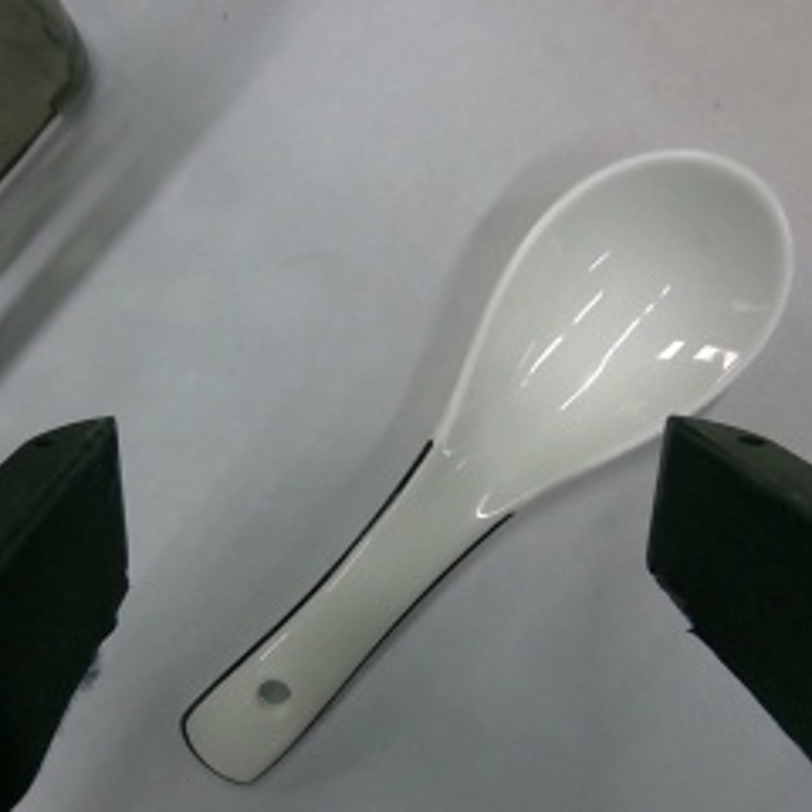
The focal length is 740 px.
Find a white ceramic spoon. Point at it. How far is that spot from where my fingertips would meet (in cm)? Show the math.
Where the fingertips would meet: at (393, 455), depth ~ 11.4 cm
White ceramic spoon: at (610, 319), depth ~ 13.0 cm
Forward = object depth - fingertip depth = 13.0 - 11.4 = 1.6 cm
Right of the fingertips ~ 4.0 cm
Down from the fingertips ~ -2.3 cm
Distance = sqrt(forward**2 + right**2 + down**2) = sqrt(1.6**2 + 4.0**2 + (-2.3)**2) = 4.9 cm
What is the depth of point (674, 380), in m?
0.127
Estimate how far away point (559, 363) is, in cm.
13.0
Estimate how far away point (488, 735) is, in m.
0.132
